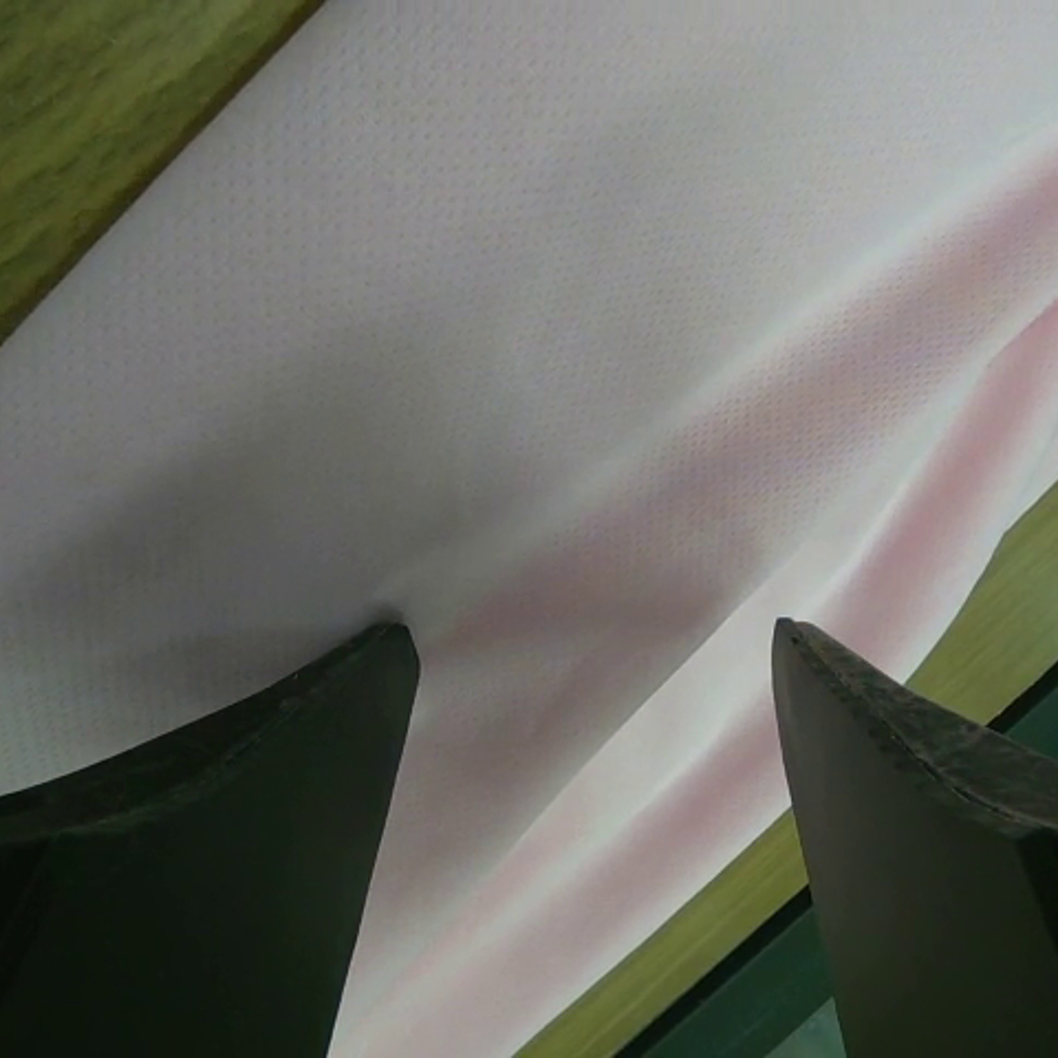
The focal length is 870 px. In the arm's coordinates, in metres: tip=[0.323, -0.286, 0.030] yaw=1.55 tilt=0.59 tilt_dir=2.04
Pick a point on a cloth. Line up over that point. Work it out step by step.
Cloth: at (583, 336)
Spot straight below the gripper: (548, 589)
Offset right in the image ~ 0.007 m
Offset up in the image ~ 0.049 m
Image right, in the arm's axes = (cos(yaw), sin(yaw)) = (cos(1.55), sin(1.55)) = (0.021, 1.000)
Image up, in the arm's axes = (-sin(yaw), cos(yaw)) = (-1.000, 0.021)
Move = offset right * image right + offset up * image up = 0.007 * (0.021, 1.000) + 0.049 * (-1.000, 0.021) = (-0.049, 0.008) m
Target = tip + move = (0.323, -0.286) + (-0.049, 0.008) = (0.274, -0.278) m
Length of the move = sqrt((-0.049)**2 + 0.008**2) = 0.050 m
Already lined up (within 0.02 m)? 0.050 >= 0.02, so no
